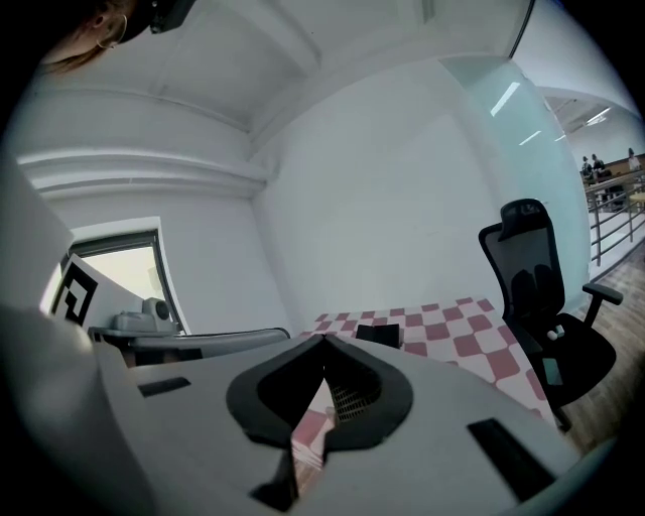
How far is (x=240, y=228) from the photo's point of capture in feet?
4.994

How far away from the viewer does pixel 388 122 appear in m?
0.913

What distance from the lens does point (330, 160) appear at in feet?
3.917

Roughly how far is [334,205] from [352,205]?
0.527 feet

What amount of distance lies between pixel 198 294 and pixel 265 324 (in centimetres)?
73.6

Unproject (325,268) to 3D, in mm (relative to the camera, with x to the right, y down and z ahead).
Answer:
(7, 98, 1413)

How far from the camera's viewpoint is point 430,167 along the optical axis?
86.9 centimetres

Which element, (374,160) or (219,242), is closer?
(374,160)

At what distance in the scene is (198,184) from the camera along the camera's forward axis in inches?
41.94

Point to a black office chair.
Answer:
[538,293]

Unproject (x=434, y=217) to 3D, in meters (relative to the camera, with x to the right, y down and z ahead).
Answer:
(0.790, -0.293, 0.930)

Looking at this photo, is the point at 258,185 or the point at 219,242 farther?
the point at 258,185

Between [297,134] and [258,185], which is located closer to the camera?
[297,134]

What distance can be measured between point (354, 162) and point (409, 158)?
0.431 m

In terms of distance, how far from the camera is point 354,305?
4.406 ft

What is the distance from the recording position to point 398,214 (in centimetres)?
104.4

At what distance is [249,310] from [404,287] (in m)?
1.423

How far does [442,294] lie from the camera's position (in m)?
0.974
